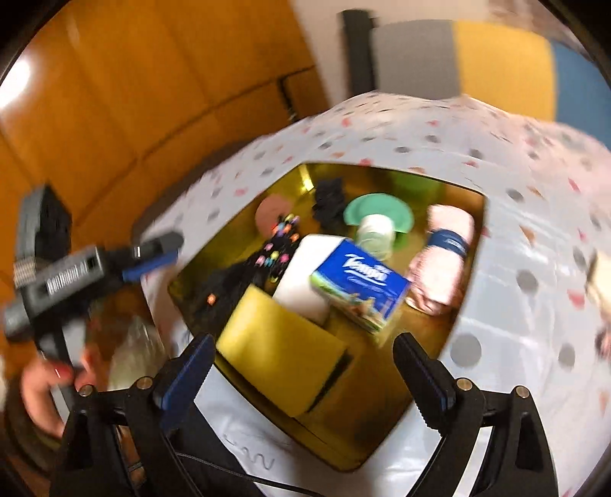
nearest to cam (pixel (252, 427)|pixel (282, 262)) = pixel (252, 427)
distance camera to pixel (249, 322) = 19.2 centimeters
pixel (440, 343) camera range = 16.6 centimeters
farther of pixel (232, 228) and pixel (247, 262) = pixel (232, 228)
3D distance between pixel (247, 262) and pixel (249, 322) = 6.9 centimeters
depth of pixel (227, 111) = 84.6 centimeters
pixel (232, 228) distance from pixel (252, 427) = 24.1 centimeters
